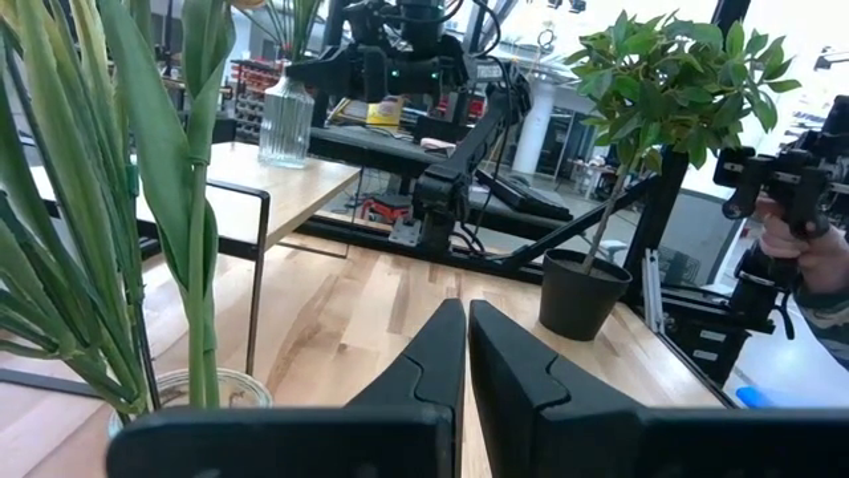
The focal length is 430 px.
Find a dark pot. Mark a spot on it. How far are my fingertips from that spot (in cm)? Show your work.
Where the fingertips would meet: pixel (468, 318), depth ≈ 11.0 cm
Dark pot: pixel (581, 296), depth ≈ 62.3 cm
Ahead = object depth - fingertip depth = 62.3 - 11.0 = 51.3 cm
Right of the fingertips ≈ 21.3 cm
Down from the fingertips ≈ 5.9 cm
Distance = √(ahead² + right² + down²) = √(51.3² + 21.3² + 5.9²) = 55.9 cm
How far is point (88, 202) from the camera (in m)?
0.115
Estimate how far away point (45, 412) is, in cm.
25.9
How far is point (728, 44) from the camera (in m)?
0.547
